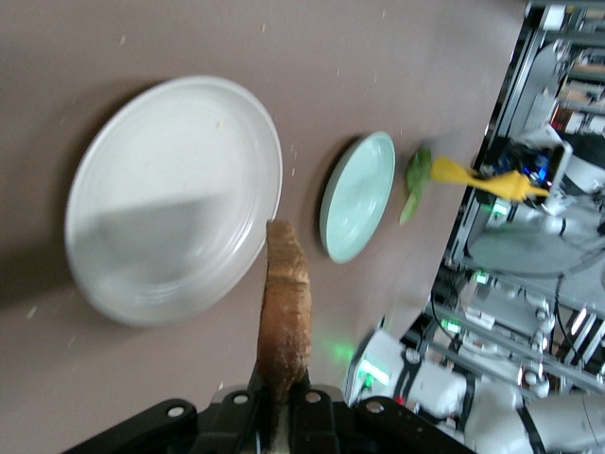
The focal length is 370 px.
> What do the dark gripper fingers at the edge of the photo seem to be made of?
Black plastic or metal
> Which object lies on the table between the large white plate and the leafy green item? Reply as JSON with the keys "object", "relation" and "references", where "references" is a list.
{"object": "pale green dish", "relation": "between", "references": ["large white plate", "leafy green item"]}
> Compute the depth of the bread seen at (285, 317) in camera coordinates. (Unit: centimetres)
Along the camera's viewing axis, the bread seen at (285, 317) is 13.3 centimeters out.
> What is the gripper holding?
A brown piece that looks like bread
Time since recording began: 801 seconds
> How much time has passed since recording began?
801 seconds have passed since recording began.
